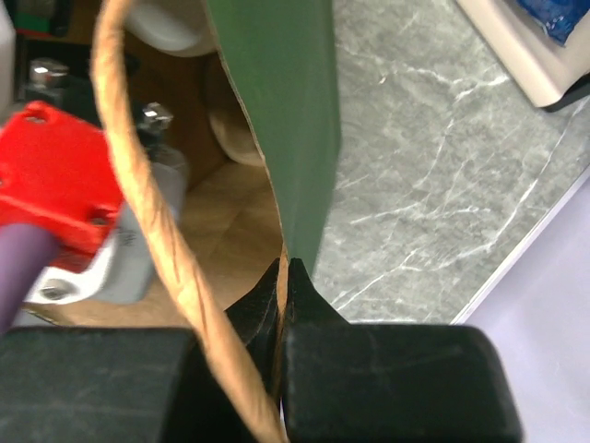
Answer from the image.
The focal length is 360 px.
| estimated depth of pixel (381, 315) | 45.0 centimetres |
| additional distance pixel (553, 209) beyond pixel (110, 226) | 36.8 centimetres |
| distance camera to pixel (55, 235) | 6.9 centimetres |
